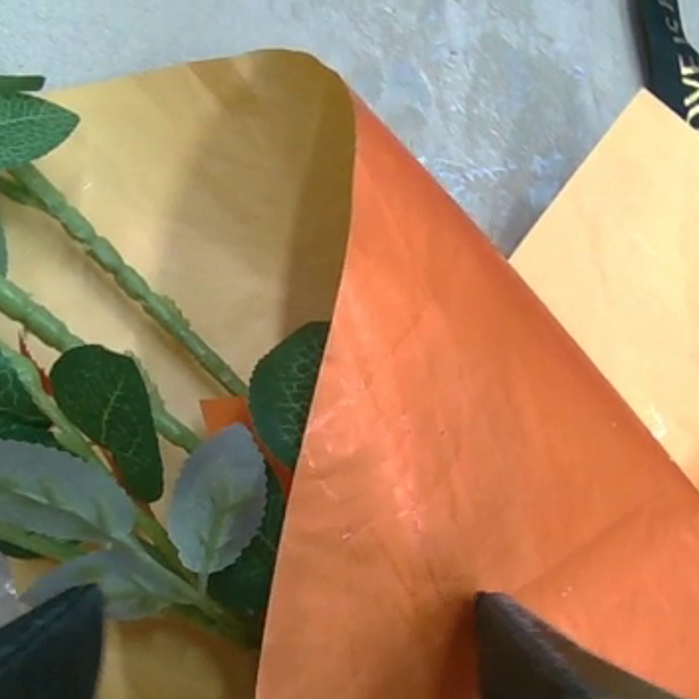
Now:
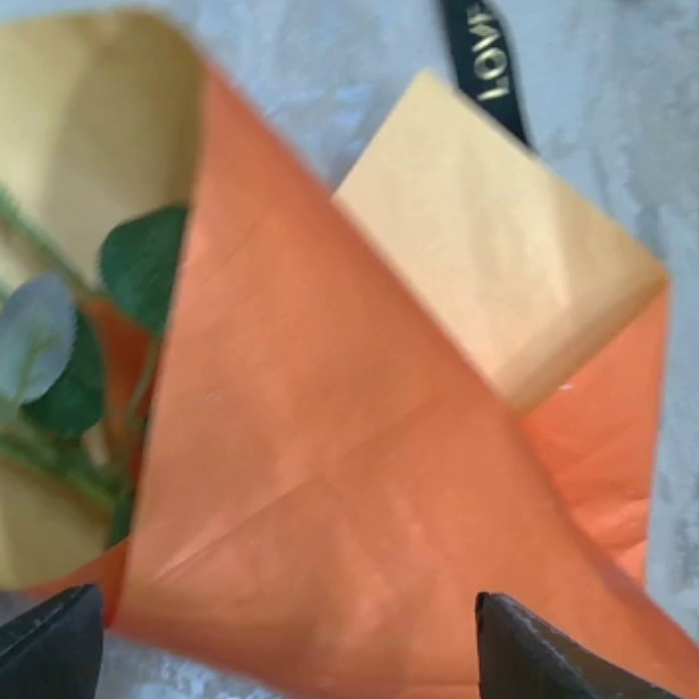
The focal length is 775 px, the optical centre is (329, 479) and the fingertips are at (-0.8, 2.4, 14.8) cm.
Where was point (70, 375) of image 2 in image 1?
[261, 537]
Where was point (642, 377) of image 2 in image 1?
out of view
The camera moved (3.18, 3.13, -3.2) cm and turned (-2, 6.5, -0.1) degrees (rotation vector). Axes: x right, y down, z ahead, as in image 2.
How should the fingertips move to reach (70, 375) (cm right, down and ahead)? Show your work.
Match in image 1: (261, 537)
Lens distortion: small
With the camera's turn undone = (261, 537) rotated by (2, -6.5, 0.1) degrees = (171, 510)
Parallax in y = 510 - 375 = 135 px
Pixels from centre = 510 - 479 = 31 px
Depth = (focal length * move down - pixels from centre * move ahead) / parallax = (775 * 3.13 - 31 * (-3.2)) / 135 = (2425.75 - (-99.2)) / 135 = 2524.95 / 135 = 18.7 cm
Right of the camera = (x - centre x) * depth / focal length = (70 - 329) * 18.7 / 775 = -6.2 cm
Down from the camera = (y - centre y) * depth / focal length = (375 - 479) * 18.7 / 775 = -2.5 cm
From the fingertips = (right, down, depth) - fingertips = (-6.2, -2.5, 18.7) - (-0.8, 2.4, 14.8) = (-5.4, -4.9, 3.9) cm
Between the fingers? no
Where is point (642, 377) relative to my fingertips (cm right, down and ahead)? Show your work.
Match in image 1: out of view, so can't triangulate
Depth by eye: about 26.4 cm
Right of the camera = (x - centre x) * depth / focal length = (642 - 329) * 26.4 / 775 = 10.7 cm
Down from the camera = (y - centre y) * depth / focal length = (377 - 479) * 26.4 / 775 = -3.5 cm
From the fingertips = (right, down, depth) - fingertips = (10.7, -3.5, 26.4) - (-0.8, 2.4, 14.8) = (11.5, -5.9, 11.6) cm
Between the fingers? no
